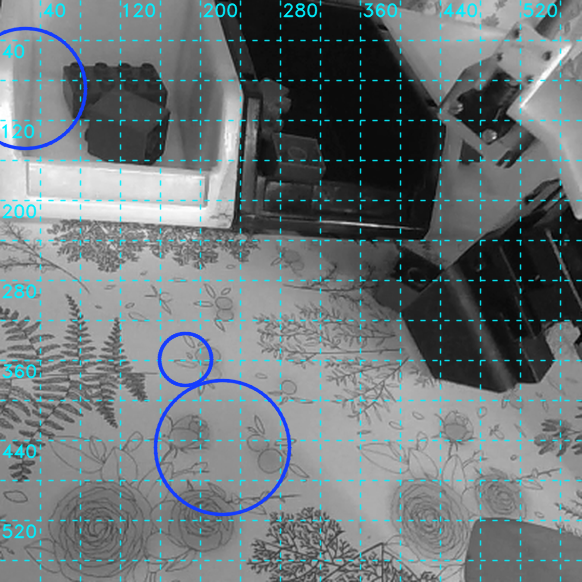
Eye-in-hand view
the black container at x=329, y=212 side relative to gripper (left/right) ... Right.
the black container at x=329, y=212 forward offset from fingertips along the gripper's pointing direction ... 25.4 centimeters.
